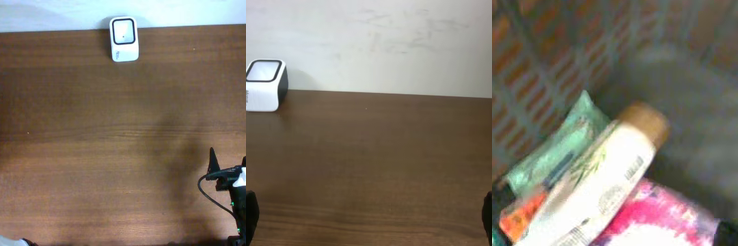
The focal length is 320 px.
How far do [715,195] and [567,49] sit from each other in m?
0.200

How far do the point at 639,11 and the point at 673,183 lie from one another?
0.553 ft

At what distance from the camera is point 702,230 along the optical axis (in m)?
0.282

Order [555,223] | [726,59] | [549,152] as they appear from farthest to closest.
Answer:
[726,59], [549,152], [555,223]

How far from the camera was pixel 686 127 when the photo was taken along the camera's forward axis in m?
0.351

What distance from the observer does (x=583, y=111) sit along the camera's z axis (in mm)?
323

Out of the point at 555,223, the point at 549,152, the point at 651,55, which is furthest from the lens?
the point at 651,55

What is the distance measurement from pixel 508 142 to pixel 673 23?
0.655ft

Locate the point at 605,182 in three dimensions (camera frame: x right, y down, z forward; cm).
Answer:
(-0.9, 4.8, 26.2)

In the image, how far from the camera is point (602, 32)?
11.02 inches

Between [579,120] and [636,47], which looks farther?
[636,47]

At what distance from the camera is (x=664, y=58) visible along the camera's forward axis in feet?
1.223

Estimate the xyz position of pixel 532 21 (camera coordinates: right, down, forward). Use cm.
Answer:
(-5.2, -6.4, 19.8)

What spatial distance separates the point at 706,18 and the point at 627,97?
107mm

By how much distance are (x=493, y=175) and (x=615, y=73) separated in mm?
167

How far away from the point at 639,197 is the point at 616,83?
131mm

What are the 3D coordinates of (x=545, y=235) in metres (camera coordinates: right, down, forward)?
(-0.053, 0.087, 0.243)

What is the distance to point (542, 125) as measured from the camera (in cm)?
30.0

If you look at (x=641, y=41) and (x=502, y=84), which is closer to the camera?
(x=502, y=84)

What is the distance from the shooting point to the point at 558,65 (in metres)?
0.258

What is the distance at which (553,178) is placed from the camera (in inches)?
11.66

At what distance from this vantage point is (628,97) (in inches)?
14.19

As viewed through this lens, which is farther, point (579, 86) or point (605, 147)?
point (579, 86)
